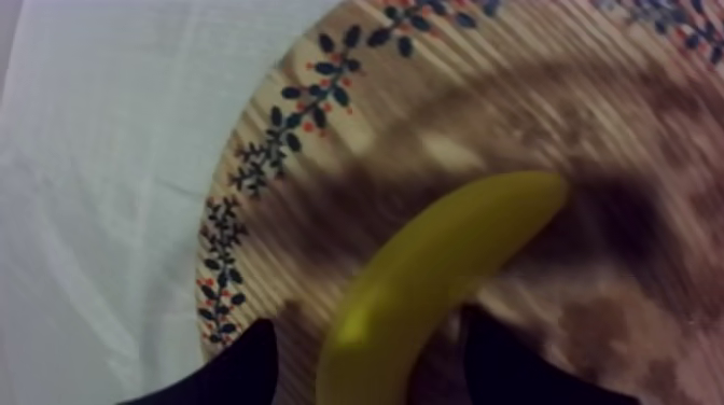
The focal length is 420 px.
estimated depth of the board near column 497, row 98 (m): 0.144
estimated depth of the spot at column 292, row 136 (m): 0.169
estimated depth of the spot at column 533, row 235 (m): 0.147
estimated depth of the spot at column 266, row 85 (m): 0.168
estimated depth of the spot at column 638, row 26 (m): 0.122
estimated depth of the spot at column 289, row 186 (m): 0.172
